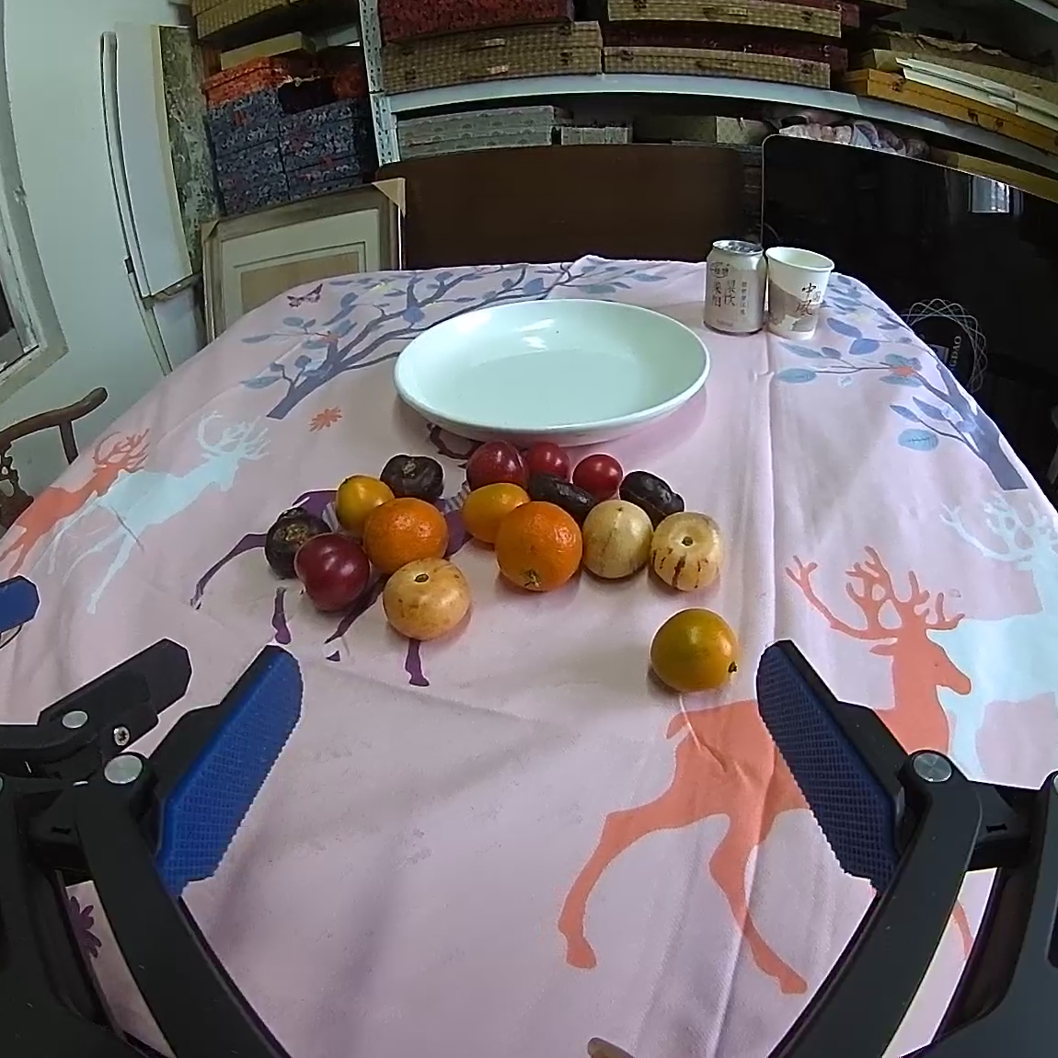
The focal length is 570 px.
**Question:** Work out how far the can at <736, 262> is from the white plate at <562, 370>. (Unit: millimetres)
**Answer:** 215 mm.

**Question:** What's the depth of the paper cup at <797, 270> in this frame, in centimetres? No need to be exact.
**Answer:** 48 cm.

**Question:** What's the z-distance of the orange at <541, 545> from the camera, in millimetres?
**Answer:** 276 mm.

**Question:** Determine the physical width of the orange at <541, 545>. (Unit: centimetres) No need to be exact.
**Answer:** 4 cm.

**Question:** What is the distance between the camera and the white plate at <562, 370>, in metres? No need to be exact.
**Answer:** 0.49 m.

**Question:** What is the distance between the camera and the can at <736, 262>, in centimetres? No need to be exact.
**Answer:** 51 cm.

